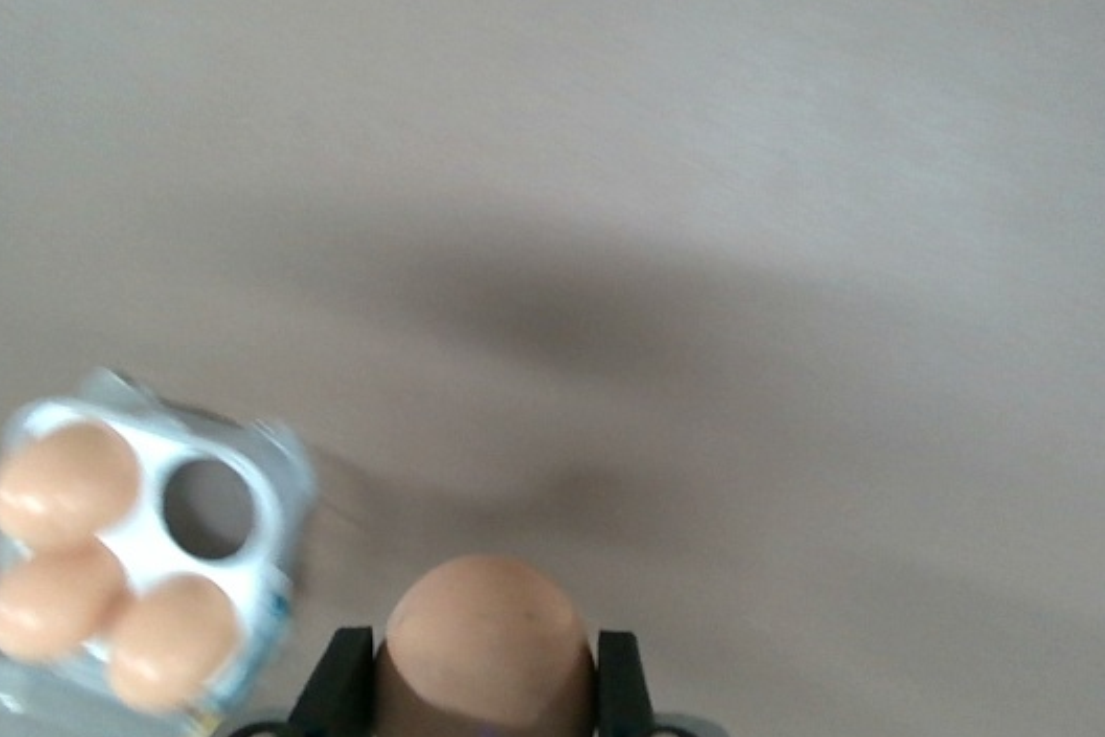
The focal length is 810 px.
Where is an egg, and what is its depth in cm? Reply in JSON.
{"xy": [65, 484], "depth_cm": 26.7}
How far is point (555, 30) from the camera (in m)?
0.260
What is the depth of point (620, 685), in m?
0.134
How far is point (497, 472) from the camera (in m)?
0.294
